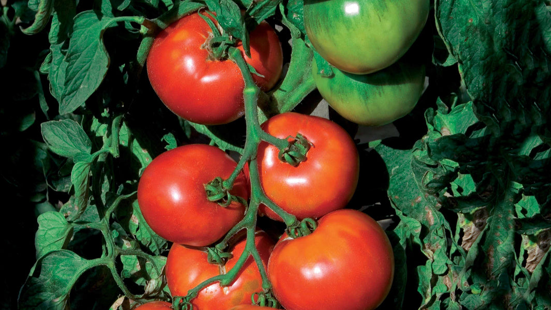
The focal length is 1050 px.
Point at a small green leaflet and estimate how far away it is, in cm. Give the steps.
Location: (85, 60)
Edge pixels: (71, 111), (95, 13)
Size in pixels = sqrt((95 - 71)^2 + (111 - 13)^2) = 101 px
Actual size ≈ 6.5 cm
Depth = focal length * actual size / size in pixels = 1050 * 6.5 / 101 = 67.6 cm
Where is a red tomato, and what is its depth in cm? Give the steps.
Location: (205, 73)
Edge pixels: (148, 72), (281, 67)
Size in pixels = sqrt((281 - 148)^2 + (72 - 67)^2) = 133 px
Actual size ≈ 8.8 cm
Depth = focal length * actual size / size in pixels = 1050 * 8.8 / 133 = 69.5 cm
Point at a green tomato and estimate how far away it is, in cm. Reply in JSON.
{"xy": [371, 14], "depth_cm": 63.1}
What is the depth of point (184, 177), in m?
0.685
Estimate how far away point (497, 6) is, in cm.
65.1
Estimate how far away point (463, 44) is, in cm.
64.8
